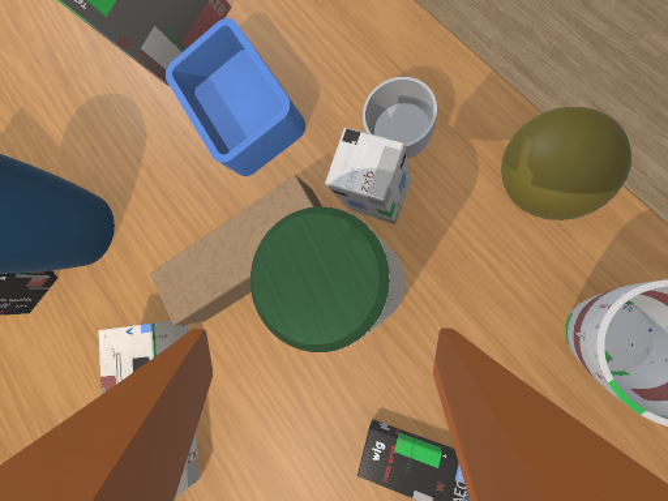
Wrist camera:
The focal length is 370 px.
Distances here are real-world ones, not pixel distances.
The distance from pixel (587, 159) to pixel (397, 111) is 13.9 cm.
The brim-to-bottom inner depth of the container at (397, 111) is 3.0 cm.
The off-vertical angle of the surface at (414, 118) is 90 degrees.
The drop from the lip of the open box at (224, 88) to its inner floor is 3.0 cm.
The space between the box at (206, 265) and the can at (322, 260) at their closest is 0.6 cm.
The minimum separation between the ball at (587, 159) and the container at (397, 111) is 4.9 cm.
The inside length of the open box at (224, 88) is 9.2 cm.
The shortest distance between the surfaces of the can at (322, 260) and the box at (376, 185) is 1.6 cm.
